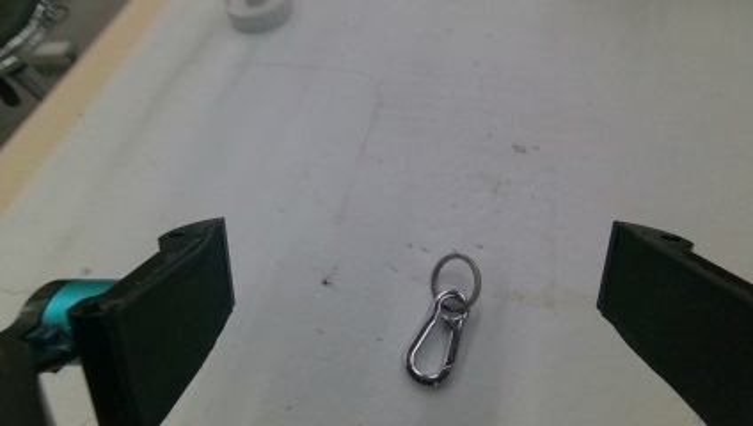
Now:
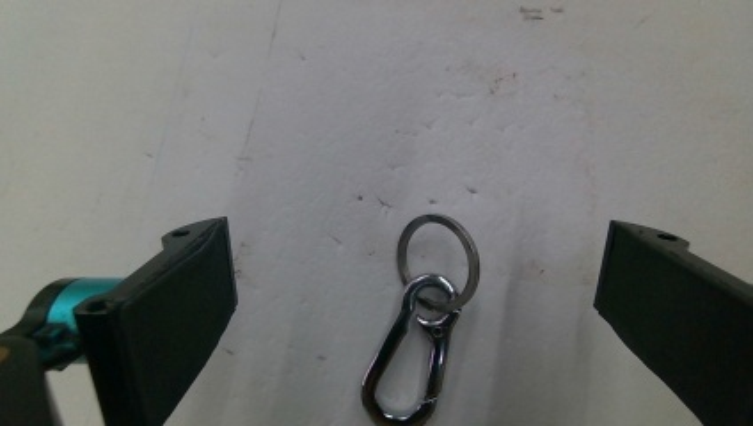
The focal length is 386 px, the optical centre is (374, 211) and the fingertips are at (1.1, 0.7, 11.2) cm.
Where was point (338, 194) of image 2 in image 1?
[396, 242]
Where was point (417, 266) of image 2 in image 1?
[443, 287]
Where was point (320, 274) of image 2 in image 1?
[382, 288]
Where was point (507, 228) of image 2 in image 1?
[500, 269]
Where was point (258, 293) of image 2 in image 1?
[342, 297]
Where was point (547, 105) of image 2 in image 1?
[528, 201]
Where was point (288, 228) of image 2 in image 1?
[364, 259]
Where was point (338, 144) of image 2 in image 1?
[398, 213]
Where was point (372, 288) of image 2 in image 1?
[414, 299]
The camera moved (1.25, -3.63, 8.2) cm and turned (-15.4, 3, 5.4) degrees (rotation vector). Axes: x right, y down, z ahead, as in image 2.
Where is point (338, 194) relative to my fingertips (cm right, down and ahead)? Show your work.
In image 1: (396, 242)
Lens distortion: small
Without the rotation = (396, 242) rotated by (15.4, -3, -5.4) degrees = (374, 136)
Disparity in y = 136 − 194 = -58 px
Pixels from centre = 136 − 211 = -75 px
Depth = (focal length × move down − pixels from centre × move ahead) ÷ disparity = (386 × (-3.63) − (-75) × 8.2) ÷ (-58) = (-1401.18 − (-615)) ÷ (-58) = -786.18 ÷ (-58) = 13.6 cm
Right of the camera = (x − centre x) × depth ÷ focal length = (338 − 374) × 13.6 ÷ 386 = -1.3 cm
Down from the camera = (y − centre y) × depth ÷ focal length = (194 − 211) × 13.6 ÷ 386 = -0.6 cm
From the fingertips = (right, down, depth) − fingertips = (-1.3, -0.6, 13.6) − (1.1, 0.7, 11.2) = (-2.4, -1.3, 2.4) cm
Would closing now pinch that exact spot? no
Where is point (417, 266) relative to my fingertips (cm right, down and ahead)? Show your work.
In image 1: (443, 287)
Lens distortion: small
Without the rotation = (443, 287) rotated by (15.4, -3, -5.4) degrees = (423, 176)
Disparity in y = 176 − 266 = -90 px
Pixels from centre = 176 − 211 = -35 px
Depth = (focal length × move down − pixels from centre × move ahead) ÷ disparity = (386 × (-3.63) − (-35) × 8.2) ÷ (-90) = (-1401.18 − (-287)) ÷ (-90) = -1114.18 ÷ (-90) = 12.4 cm
Right of the camera = (x − centre x) × depth ÷ focal length = (417 − 374) × 12.4 ÷ 386 = 1.4 cm
Down from the camera = (y − centre y) × depth ÷ focal length = (266 − 211) × 12.4 ÷ 386 = 1.8 cm
From the fingertips = (right, down, depth) − fingertips = (1.4, 1.8, 12.4) − (1.1, 0.7, 11.2) = (0.3, 1.1, 1.2) cm
Would closing now pinch that exact spot? maybe
